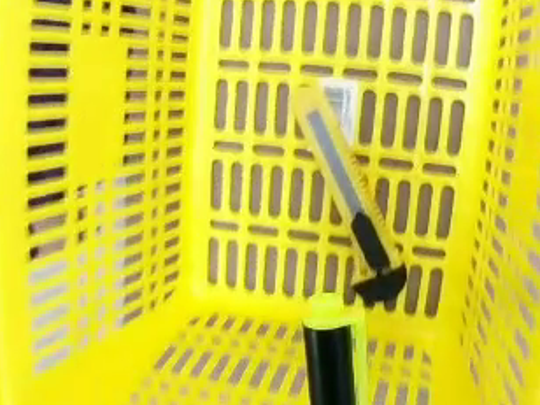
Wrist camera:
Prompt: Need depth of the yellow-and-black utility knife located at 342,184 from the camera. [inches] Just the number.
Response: 15.7

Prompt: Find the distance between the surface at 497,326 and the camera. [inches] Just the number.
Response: 11.7

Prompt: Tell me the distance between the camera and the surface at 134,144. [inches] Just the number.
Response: 14.6

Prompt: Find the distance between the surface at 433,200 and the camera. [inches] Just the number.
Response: 15.6

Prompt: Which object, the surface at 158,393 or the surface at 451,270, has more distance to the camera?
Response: surface at 451,270

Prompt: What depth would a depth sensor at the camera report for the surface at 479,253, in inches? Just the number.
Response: 14.3

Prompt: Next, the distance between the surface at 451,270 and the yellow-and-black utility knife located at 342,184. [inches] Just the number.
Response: 3.6

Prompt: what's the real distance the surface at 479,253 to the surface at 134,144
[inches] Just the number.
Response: 8.4

